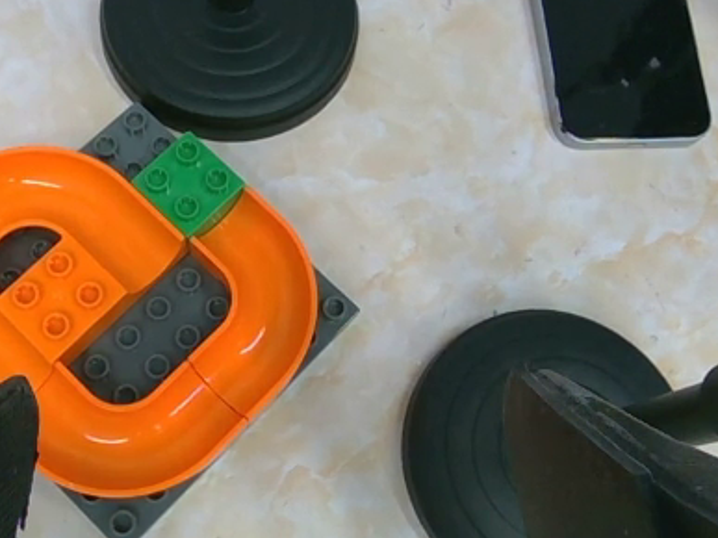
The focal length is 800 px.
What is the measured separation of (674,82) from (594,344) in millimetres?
132

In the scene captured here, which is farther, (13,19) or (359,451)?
(13,19)

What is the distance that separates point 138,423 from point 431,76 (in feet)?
0.655

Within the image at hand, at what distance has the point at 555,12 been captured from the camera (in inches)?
14.83

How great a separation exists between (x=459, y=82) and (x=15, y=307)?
213mm

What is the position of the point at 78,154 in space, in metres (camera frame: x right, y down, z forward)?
(-0.106, -0.043, 0.294)

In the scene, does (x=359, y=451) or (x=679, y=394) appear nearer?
(x=679, y=394)

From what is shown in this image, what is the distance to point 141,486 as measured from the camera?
0.267 m

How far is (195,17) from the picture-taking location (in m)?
0.335

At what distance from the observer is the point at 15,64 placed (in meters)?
0.335

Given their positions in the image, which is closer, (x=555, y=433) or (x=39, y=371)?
(x=555, y=433)

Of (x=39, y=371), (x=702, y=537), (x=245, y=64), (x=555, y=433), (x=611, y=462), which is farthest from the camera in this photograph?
(x=245, y=64)

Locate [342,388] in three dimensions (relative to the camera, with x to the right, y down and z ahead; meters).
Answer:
(-0.007, 0.047, 0.317)

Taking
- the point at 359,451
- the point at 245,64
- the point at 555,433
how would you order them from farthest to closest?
the point at 245,64 → the point at 359,451 → the point at 555,433

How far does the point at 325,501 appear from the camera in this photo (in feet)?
0.995

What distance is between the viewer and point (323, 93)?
343 millimetres

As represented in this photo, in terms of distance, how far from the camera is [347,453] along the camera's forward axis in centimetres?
31.0

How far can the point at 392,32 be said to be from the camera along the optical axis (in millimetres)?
369

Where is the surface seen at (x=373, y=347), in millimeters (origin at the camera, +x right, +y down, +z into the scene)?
(5, 32, 324)

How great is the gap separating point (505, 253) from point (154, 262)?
14.6cm

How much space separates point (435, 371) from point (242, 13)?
6.66 inches

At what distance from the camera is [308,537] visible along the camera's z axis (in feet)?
0.980

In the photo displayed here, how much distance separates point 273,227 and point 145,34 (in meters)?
0.104
